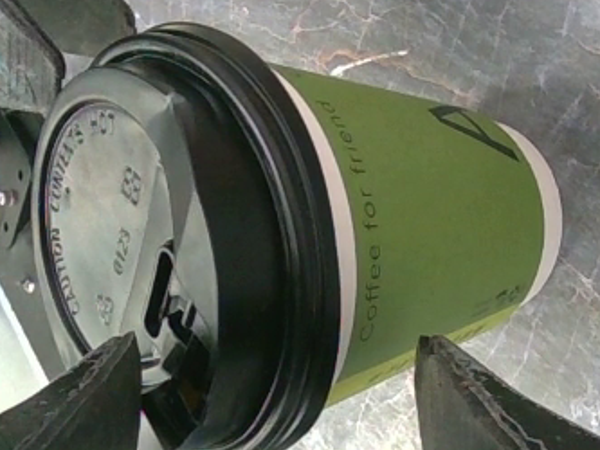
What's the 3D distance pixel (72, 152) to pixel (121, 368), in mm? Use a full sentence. The estimated distance from pixel (121, 368) to pixel (72, 152) is 58mm.
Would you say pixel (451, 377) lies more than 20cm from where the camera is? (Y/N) N.
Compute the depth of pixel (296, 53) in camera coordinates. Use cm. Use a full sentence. Along the camera's viewing axis, pixel (296, 53) is 28.5cm out.
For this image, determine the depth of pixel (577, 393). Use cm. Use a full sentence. Pixel (577, 393) is at a depth of 21.4cm.
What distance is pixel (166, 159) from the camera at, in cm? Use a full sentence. Pixel (166, 159) is at a depth of 13.4cm.
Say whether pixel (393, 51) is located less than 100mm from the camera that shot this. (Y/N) N.
